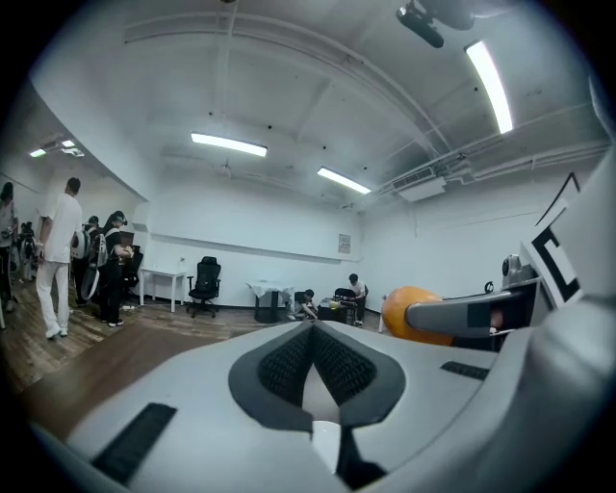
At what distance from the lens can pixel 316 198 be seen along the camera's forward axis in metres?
4.162

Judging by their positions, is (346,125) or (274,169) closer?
(346,125)

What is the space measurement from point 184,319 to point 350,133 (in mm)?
4538

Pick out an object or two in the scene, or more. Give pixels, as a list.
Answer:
- food (397,310)

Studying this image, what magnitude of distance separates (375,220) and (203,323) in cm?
498.8

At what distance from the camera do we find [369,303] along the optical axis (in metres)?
4.025

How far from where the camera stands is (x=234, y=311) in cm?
293.6

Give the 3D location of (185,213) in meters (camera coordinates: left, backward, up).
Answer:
(2.920, -2.744, 0.808)

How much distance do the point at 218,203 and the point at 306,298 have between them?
3.013 meters

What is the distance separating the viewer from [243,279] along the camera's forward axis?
10.649ft

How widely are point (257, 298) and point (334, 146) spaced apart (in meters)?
3.426

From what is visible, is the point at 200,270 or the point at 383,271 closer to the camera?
the point at 200,270

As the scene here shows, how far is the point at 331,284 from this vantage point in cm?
420.7

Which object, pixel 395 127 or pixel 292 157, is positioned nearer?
pixel 395 127

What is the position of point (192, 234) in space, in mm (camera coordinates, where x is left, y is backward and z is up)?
(2718, -2804, 308)

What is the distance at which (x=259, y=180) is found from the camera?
3426 millimetres

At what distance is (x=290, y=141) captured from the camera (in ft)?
8.081

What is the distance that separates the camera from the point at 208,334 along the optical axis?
180.5cm
